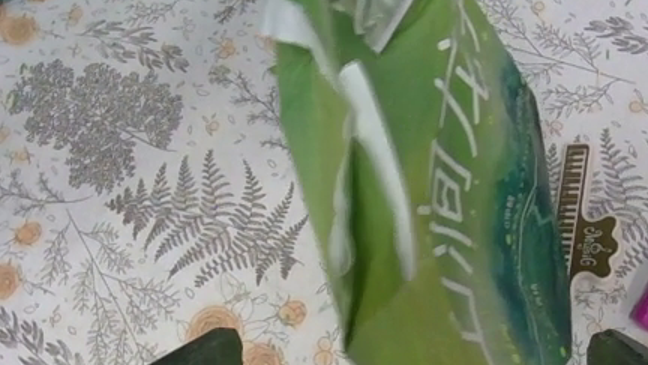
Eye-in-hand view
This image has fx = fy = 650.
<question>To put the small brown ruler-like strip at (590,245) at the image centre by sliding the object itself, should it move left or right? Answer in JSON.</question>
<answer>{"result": "left"}</answer>
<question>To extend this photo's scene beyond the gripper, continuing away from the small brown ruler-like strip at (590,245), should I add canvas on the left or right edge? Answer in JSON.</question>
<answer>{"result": "left"}</answer>
